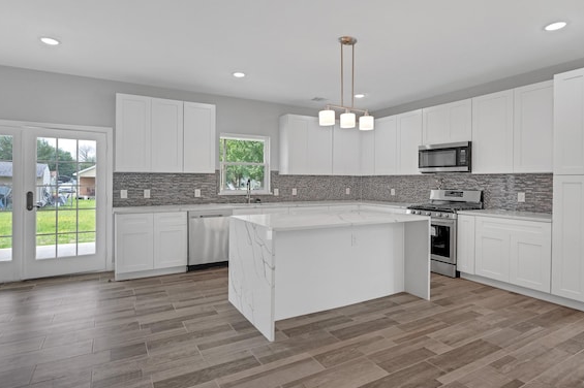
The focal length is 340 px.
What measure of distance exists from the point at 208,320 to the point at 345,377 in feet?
4.44

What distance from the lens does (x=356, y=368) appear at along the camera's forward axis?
2269 millimetres

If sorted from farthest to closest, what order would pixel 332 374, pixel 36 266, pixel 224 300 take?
pixel 36 266 → pixel 224 300 → pixel 332 374

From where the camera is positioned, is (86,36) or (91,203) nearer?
(86,36)

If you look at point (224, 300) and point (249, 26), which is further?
point (224, 300)

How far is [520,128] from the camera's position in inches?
158

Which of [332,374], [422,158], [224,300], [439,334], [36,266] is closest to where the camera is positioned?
[332,374]

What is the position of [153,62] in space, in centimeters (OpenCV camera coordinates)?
(-156, -148, 380)

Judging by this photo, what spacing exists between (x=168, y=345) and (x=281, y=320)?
0.94 m

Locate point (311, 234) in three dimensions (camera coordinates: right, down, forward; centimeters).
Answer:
(17, 36, 306)

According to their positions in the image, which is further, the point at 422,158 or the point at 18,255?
the point at 422,158

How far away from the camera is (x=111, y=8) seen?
102 inches

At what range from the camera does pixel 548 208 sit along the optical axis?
4078 mm

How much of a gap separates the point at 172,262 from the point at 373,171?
3692 millimetres

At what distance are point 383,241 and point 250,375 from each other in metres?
1.92

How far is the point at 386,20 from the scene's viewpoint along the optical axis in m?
2.81

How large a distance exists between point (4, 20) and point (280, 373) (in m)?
3.53

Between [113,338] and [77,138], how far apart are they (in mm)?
2855

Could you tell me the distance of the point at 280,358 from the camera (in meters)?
2.39

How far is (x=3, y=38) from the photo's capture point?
3162 millimetres

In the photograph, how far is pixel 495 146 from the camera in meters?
4.29

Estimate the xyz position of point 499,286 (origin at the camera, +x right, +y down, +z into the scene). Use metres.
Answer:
(2.38, 1.06, 4.02)

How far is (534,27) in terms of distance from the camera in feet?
9.61
